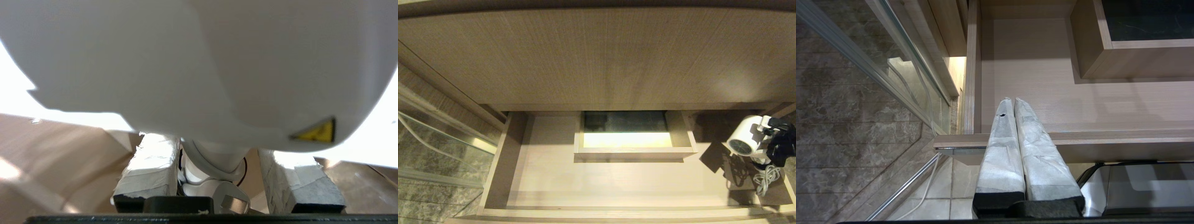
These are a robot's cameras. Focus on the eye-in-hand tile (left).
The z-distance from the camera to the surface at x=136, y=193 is 72 mm.
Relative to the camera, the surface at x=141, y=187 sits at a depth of 73 mm.
